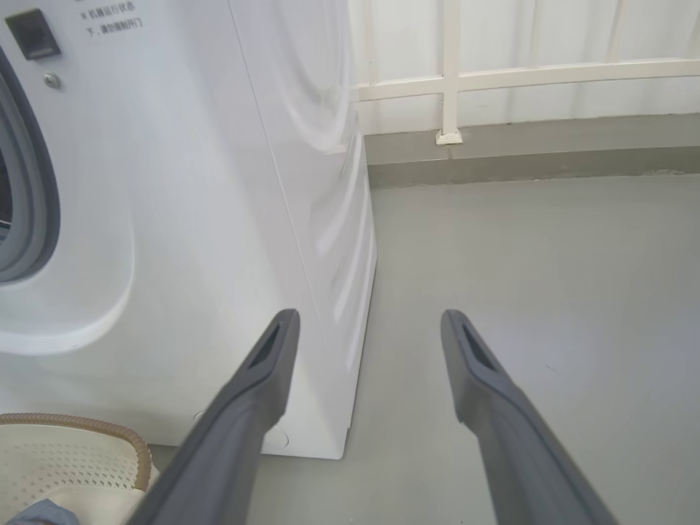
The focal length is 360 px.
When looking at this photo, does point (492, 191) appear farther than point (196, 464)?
Yes

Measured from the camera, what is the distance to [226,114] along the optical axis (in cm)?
18.1

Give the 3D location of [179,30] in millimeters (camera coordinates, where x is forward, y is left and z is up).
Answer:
(152, 74, 100)

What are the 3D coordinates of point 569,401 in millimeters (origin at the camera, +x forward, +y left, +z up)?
(435, -276, -176)

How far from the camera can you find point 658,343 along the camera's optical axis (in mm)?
473

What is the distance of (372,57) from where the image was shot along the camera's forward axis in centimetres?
85.6

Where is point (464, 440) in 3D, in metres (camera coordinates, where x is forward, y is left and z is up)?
(0.422, -0.139, -0.214)

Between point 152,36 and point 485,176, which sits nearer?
point 152,36

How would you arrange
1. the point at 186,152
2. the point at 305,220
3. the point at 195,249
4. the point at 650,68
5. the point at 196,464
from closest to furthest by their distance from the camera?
the point at 196,464
the point at 186,152
the point at 195,249
the point at 305,220
the point at 650,68

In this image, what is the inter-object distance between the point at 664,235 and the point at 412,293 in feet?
1.629

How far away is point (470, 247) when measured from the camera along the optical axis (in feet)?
2.327

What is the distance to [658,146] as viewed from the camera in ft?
2.595

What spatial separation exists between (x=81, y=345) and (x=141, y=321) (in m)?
0.092

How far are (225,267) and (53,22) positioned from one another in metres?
0.154

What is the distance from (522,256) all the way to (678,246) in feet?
0.909

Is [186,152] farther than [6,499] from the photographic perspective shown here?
No

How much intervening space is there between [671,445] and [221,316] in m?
0.497

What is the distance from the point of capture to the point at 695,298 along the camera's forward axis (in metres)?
0.521

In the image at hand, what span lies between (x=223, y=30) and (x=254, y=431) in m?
0.187

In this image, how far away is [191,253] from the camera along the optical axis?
0.231m

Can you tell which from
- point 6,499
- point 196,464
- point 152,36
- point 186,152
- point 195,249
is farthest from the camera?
point 6,499

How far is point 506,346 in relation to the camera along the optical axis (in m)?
0.515

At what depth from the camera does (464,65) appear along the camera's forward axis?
33.70 inches
